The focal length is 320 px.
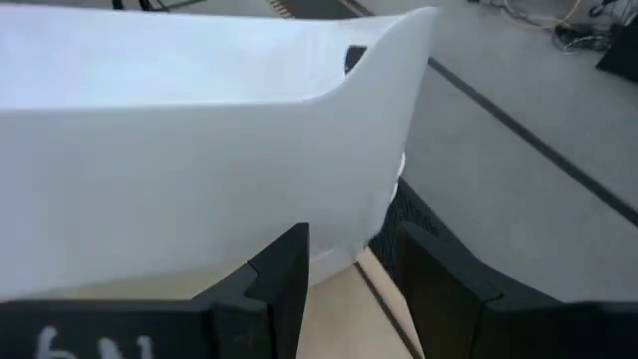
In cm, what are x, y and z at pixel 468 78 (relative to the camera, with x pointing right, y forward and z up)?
(84.9, 191.9, 62.0)

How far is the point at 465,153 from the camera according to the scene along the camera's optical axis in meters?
1.554

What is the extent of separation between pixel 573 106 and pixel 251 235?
2.199m

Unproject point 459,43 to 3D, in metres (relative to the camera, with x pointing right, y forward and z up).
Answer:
(0.896, 2.157, 0.931)

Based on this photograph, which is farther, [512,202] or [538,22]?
[538,22]

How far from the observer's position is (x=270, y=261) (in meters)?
0.077

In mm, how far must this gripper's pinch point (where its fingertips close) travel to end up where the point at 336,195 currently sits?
25

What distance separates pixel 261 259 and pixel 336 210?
2.38 inches

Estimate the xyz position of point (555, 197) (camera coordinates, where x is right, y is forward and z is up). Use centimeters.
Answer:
(100.0, 139.6, -6.5)

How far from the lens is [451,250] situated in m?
0.083

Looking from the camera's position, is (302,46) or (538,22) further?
(538,22)

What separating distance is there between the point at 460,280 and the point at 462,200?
1.443m

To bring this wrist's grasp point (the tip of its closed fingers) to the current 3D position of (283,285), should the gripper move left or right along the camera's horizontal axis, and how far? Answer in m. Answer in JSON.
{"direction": "left", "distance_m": 0.019}

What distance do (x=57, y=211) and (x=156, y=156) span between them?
0.031 m

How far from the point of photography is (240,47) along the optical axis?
0.215 metres

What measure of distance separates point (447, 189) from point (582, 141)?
801mm

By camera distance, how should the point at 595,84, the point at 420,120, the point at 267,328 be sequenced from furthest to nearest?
the point at 595,84
the point at 420,120
the point at 267,328

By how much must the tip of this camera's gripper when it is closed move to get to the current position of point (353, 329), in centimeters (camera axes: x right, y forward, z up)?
(0.7, 8.8, -7.1)

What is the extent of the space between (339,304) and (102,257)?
0.141 meters

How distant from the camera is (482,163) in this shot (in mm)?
1518

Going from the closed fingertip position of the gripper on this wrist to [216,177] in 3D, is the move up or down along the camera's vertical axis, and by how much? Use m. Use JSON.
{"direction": "up", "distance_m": 0.020}

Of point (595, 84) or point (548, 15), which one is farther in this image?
point (548, 15)

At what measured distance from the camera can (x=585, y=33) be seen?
217.5 cm

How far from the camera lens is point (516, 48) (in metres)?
2.120

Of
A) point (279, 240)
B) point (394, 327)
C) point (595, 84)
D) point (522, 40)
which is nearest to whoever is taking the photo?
point (279, 240)

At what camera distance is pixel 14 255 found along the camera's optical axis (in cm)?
9.2

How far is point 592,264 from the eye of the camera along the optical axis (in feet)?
3.984
